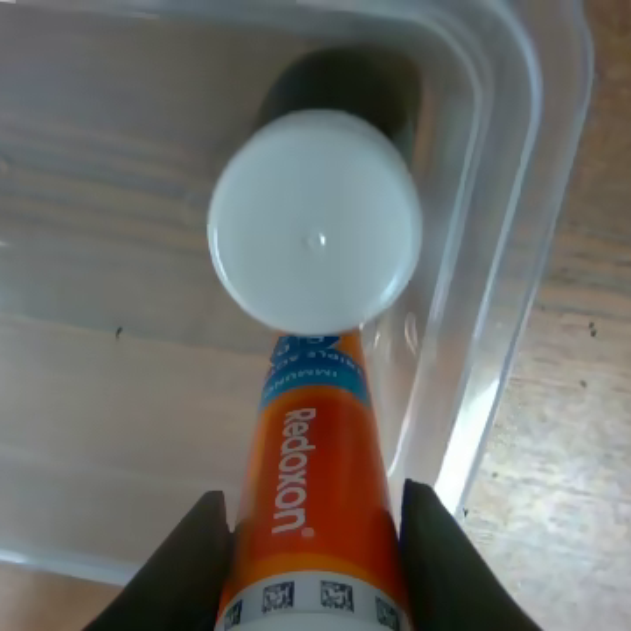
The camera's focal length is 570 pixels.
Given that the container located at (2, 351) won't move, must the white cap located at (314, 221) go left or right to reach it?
Left
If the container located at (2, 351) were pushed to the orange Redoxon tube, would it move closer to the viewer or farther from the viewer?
Closer
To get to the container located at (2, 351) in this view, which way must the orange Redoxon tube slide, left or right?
Left
